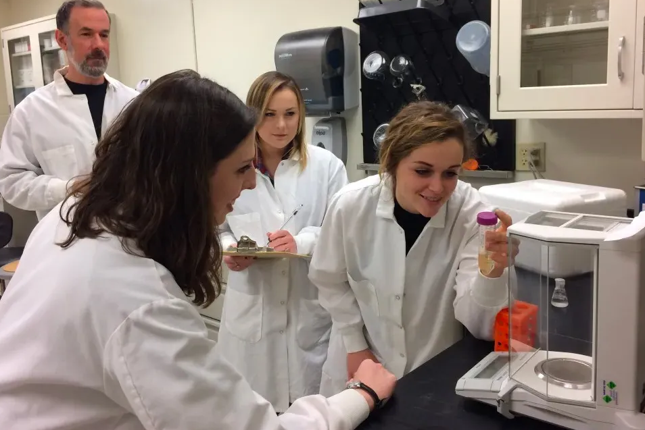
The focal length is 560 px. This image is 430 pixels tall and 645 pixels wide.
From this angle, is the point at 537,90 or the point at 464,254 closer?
the point at 464,254

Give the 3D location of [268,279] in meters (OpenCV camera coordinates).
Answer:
(-0.17, 0.21, 1.79)

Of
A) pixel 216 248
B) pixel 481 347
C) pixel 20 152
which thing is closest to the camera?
pixel 216 248

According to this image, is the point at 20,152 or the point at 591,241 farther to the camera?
the point at 20,152

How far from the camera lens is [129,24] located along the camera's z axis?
11.9 ft

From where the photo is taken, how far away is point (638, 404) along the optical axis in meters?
0.87

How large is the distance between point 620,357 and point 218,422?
616 millimetres

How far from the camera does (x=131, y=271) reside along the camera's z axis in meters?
0.72

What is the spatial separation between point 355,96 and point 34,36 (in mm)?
2735

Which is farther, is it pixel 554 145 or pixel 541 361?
pixel 554 145

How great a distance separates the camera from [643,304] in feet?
2.86

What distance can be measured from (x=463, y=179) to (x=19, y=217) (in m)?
2.98

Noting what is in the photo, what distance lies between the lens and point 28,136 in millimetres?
2236

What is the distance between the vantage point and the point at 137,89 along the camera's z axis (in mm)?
3313

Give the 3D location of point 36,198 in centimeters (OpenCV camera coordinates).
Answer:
(-111, -6, 216)

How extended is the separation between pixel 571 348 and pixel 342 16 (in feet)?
6.22

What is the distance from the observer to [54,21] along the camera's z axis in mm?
3721

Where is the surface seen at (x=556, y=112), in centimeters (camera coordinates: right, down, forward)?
(72, -32, 172)

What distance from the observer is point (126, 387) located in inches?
27.2

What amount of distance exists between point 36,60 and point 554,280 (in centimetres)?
390

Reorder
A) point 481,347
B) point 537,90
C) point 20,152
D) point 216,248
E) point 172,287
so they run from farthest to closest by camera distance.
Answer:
point 20,152, point 537,90, point 481,347, point 216,248, point 172,287

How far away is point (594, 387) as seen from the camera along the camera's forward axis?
896 mm

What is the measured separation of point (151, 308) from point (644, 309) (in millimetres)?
743
